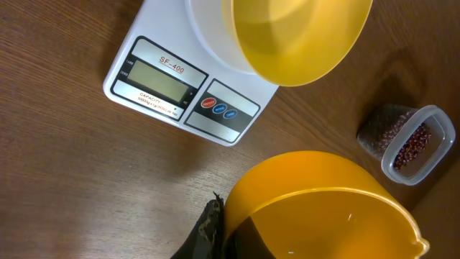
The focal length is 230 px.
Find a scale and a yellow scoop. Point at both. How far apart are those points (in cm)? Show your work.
Scale: pixel (175, 79), depth ~ 20.9 cm
Yellow scoop: pixel (296, 35), depth ~ 21.3 cm
Gap in the image plane ~ 11.8 cm
Depth gap = 21.3 - 20.9 = 0.4 cm
Distance = sqrt(gap in the image plane**2 + depth gap**2) = sqrt(11.8**2 + 0.4**2) = 11.8 cm
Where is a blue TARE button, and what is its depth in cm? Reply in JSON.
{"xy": [231, 114], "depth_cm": 25.0}
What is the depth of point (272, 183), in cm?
8.0
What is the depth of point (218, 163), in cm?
29.9
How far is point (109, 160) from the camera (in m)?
0.238
